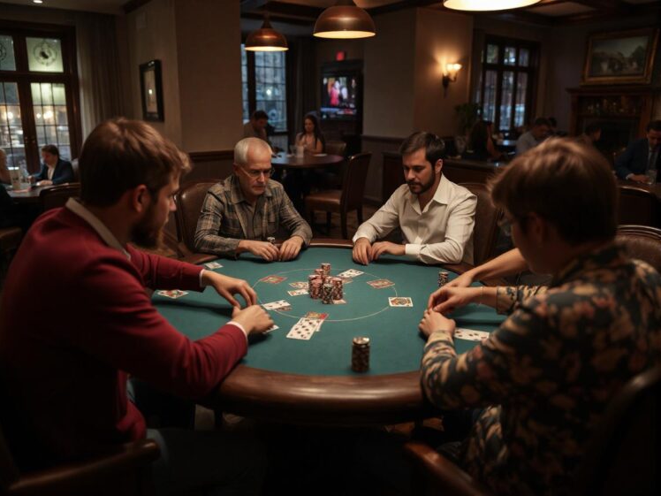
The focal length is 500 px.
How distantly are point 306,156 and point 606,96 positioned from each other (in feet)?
19.2

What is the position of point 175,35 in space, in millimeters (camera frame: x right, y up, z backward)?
(-1569, 2145, -5054)

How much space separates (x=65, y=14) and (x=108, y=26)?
592 millimetres

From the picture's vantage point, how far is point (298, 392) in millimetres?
1122

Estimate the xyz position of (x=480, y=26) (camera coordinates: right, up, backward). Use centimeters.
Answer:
(240, 354, -801)

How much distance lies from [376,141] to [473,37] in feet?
7.13

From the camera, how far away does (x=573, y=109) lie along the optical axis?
29.9 feet

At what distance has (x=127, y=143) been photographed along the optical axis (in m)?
1.07

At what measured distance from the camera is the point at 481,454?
107 cm

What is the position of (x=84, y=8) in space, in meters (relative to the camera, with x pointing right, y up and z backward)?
(-3.26, 3.18, -6.63)

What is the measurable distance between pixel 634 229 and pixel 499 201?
1.18 m

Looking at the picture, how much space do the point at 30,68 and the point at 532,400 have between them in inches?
316

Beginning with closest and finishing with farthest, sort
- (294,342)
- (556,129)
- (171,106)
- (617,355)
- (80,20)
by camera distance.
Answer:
(617,355) < (294,342) < (171,106) < (80,20) < (556,129)

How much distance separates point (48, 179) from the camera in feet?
17.8

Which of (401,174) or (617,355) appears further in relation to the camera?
(401,174)

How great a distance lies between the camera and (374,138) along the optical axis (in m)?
7.68

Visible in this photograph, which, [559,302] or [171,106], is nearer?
[559,302]

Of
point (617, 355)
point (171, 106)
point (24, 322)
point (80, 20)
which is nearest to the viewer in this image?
point (617, 355)

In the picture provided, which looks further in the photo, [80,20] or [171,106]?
[80,20]

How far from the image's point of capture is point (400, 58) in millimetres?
7008

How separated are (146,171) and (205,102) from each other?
4.64 metres

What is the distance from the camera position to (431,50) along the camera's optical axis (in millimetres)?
6930

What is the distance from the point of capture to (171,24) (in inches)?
201
